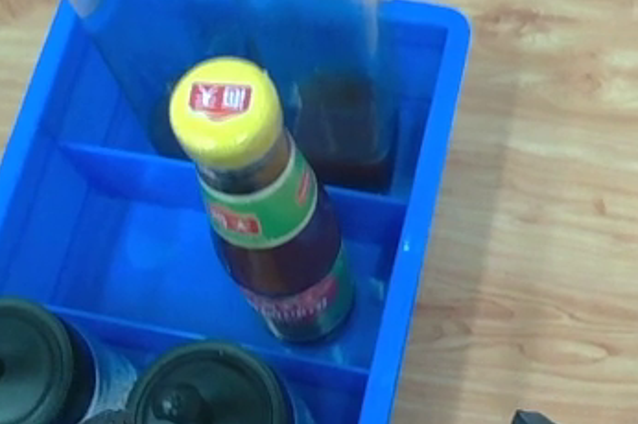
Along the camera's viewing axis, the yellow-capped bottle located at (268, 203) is 0.271 m out.
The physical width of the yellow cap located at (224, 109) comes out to 0.033 m.
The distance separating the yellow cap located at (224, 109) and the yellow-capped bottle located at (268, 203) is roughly 0.042 m.
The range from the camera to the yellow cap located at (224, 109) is 0.236 m.
